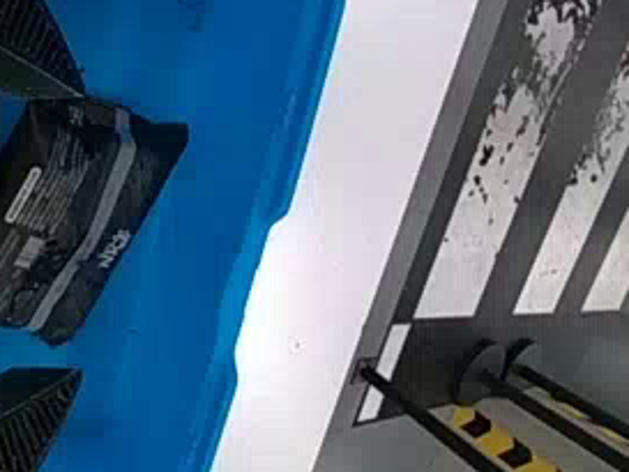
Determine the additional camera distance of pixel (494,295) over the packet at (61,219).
2.00 m.

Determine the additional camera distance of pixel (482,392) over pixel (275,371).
2.03 m.

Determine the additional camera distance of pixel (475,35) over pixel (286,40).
1.32 m.

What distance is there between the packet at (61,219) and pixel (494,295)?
2.20 m.

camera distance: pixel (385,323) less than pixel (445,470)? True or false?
True.

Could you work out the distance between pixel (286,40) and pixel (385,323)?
1.65 m.

